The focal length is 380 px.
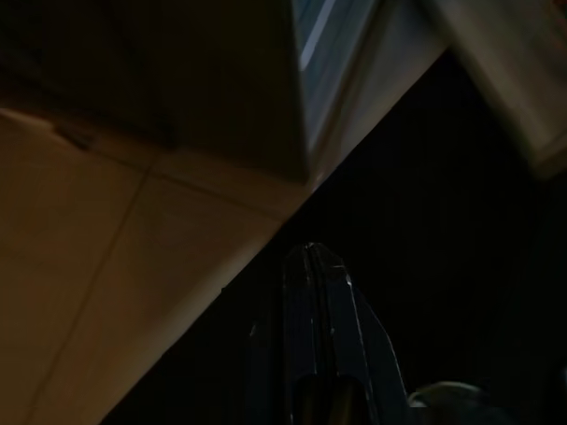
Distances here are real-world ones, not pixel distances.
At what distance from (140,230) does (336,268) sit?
2.415ft

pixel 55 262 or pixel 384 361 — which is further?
pixel 55 262

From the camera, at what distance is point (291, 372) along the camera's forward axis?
2.67 inches

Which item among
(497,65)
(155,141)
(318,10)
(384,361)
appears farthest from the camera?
(155,141)

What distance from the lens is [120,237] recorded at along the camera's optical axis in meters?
0.759

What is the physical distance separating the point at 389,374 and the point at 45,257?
0.874m

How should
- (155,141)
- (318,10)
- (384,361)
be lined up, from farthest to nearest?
(155,141) → (318,10) → (384,361)

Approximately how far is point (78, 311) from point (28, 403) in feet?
0.580

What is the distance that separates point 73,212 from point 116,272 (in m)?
0.170

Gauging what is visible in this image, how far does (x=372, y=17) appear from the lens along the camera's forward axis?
2.484 feet

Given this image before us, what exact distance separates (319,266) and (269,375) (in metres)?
0.027

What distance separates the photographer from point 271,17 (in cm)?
29.4

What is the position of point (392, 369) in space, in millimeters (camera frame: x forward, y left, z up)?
(66, -19, -28)

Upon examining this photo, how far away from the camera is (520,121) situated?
24.31 inches

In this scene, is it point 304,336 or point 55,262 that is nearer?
point 304,336

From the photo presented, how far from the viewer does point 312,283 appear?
0.081m

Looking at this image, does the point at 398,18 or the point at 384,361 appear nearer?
the point at 384,361

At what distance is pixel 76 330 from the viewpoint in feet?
2.347

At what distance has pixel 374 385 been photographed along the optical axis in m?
0.064

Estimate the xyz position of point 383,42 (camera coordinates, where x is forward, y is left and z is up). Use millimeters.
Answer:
(773, -207, 351)

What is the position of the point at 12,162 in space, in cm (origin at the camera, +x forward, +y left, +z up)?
(83.4, 60.1, 11.2)

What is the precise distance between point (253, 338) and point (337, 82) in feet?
2.126

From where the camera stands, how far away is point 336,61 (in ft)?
2.124
